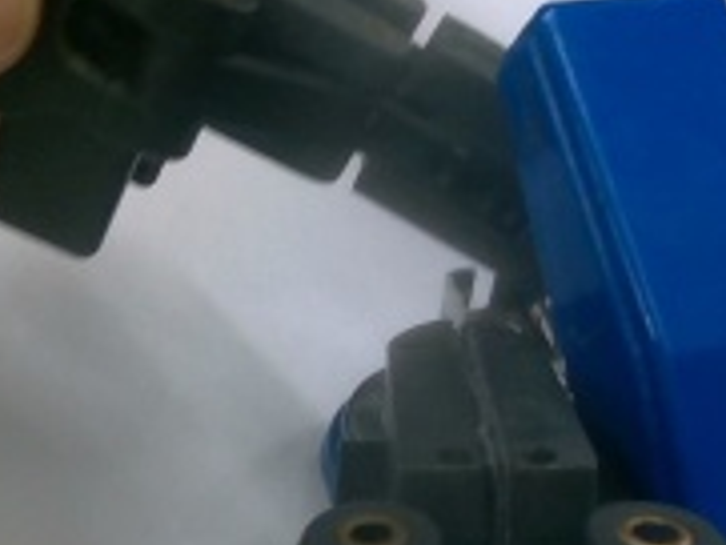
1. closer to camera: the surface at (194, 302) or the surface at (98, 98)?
the surface at (98, 98)
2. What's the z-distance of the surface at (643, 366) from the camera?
0.073 meters
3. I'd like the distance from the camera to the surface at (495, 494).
0.074 meters
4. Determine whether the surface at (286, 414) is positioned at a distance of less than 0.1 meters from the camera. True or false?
false
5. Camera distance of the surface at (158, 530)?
0.154 meters
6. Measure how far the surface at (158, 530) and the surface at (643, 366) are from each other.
0.108 meters
